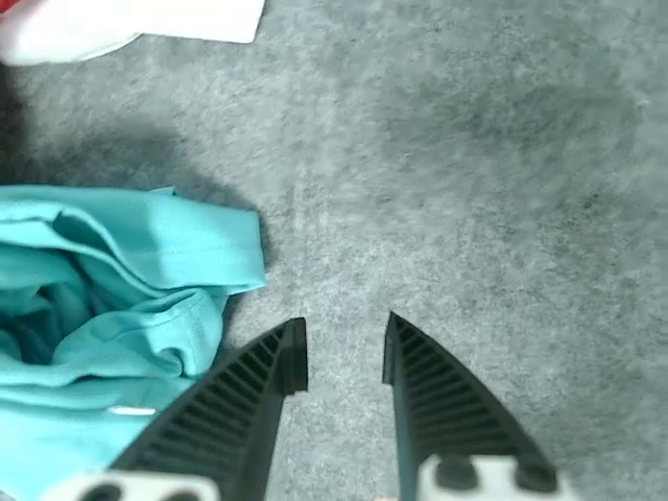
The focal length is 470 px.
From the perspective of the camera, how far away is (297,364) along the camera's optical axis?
0.125 meters

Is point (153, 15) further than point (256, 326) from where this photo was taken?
No

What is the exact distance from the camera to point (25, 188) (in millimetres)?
174

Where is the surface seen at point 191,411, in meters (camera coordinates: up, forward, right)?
(-0.032, 0.095, -0.028)

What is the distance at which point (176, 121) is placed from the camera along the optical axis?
8.36 inches

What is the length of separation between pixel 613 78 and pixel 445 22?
0.246 ft

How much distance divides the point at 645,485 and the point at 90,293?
28.8 centimetres

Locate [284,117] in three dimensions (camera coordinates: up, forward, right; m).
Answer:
(0.060, 0.209, -0.022)

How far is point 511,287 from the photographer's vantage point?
0.730 ft

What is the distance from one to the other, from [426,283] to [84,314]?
153mm

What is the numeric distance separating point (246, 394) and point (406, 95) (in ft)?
0.495

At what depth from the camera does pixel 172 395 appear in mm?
204

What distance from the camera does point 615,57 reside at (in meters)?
0.198

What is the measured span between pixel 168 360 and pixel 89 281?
0.048 metres

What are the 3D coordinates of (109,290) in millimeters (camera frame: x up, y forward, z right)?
(-17, 204, -97)

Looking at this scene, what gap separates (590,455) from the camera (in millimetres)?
238

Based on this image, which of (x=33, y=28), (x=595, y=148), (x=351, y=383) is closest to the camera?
(x=33, y=28)

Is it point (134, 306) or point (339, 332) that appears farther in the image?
point (339, 332)

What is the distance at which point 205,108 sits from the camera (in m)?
0.210

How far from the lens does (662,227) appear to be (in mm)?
213

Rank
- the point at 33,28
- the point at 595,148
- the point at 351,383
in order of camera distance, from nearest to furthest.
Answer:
the point at 33,28 → the point at 595,148 → the point at 351,383

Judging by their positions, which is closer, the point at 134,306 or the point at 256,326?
the point at 134,306
